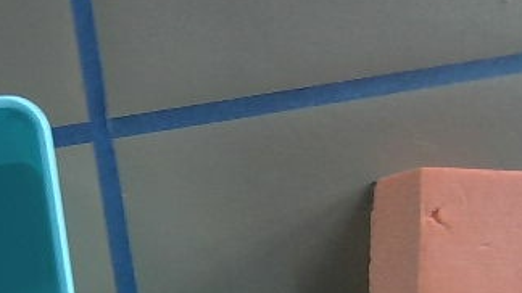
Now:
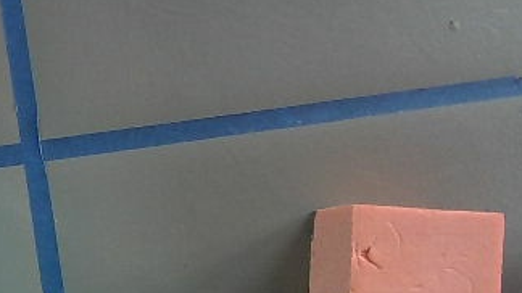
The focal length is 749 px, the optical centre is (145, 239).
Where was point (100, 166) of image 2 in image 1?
[165, 142]
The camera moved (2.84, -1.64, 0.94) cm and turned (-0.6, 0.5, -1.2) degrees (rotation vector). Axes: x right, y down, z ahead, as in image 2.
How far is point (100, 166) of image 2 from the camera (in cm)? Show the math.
In image 1: (165, 142)
Lens distortion: small
Without the rotation = (165, 142) rotated by (0.6, -0.5, 1.2) degrees = (161, 134)
Disparity in x = 161 - 100 = 61 px
Pixels from centre = 161 - 145 = 16 px
Depth = (focal length * move right - pixels from centre * move ahead) / disparity = (749 * 2.84 - 16 * 0.94) / 61 = (2127.16 - 15.04) / 61 = 2112.12 / 61 = 34.6 cm
